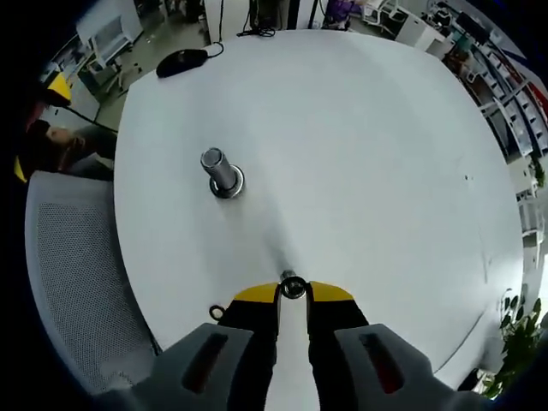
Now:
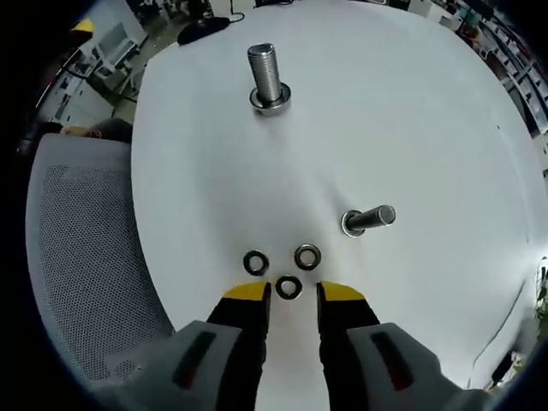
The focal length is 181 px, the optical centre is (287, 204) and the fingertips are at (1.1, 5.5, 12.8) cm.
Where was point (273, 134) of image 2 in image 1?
[231, 212]
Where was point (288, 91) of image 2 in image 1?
[242, 178]
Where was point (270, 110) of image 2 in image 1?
[227, 195]
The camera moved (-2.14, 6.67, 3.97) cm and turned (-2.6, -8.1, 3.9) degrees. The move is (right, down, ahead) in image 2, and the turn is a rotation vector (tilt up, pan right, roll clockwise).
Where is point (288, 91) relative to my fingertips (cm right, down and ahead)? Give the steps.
Match in image 1: (242, 178)
Lens distortion: too large to triangulate
Estimated depth ≈ 13.5 cm
Right of the camera ≈ 0.1 cm
Down from the camera ≈ -9.8 cm
Offset = (right, down, depth) - fingertips = (0.1, -9.8, 13.5) - (1.1, 5.5, 12.8) = (-1.0, -15.3, 0.7) cm
Is that point where the fingertips would close? no
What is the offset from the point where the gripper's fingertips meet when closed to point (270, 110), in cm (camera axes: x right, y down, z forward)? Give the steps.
Match in image 1: (227, 195)
Lens distortion: too large to triangulate
Estimated depth ≈ 13.9 cm
Right of the camera ≈ -1.4 cm
Down from the camera ≈ -8.0 cm
Offset = (right, down, depth) - fingertips = (-1.4, -8.0, 13.9) - (1.1, 5.5, 12.8) = (-2.5, -13.5, 1.1) cm
Is that point where the fingertips would close? no
